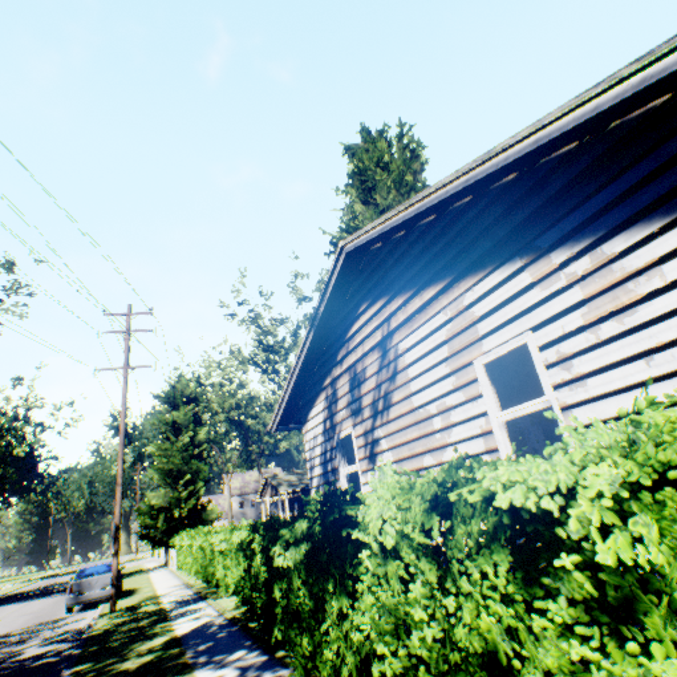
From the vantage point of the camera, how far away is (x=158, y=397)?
40457 millimetres

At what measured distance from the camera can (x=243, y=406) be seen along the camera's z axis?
65899mm

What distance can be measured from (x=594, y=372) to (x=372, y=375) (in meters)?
4.56

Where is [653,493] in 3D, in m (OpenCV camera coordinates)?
(1.63, 0.79, 2.18)

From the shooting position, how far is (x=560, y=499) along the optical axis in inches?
94.7

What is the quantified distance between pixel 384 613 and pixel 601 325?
3.60 meters

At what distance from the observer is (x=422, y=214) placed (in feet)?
21.1

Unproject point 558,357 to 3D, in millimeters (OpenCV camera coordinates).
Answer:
(2374, 192, 4507)

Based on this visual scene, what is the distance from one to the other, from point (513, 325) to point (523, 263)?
0.76m

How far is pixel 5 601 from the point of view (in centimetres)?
3005

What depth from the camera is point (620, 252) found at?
3868 mm

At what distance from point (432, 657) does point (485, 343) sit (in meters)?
3.37

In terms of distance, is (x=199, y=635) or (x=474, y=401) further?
(x=199, y=635)

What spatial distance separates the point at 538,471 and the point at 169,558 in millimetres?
38545

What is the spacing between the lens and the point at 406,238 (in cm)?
718

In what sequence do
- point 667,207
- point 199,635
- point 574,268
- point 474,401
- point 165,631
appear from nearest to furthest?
point 667,207 → point 574,268 → point 474,401 → point 199,635 → point 165,631

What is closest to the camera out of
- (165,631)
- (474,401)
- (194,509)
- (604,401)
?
(604,401)

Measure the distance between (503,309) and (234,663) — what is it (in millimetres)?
7082

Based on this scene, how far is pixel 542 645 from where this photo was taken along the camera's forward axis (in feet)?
9.21

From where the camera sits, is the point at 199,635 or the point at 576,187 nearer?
the point at 576,187

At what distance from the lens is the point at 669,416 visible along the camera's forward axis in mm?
1967

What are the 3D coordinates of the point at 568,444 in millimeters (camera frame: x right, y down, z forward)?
(1418, 637, 2599)
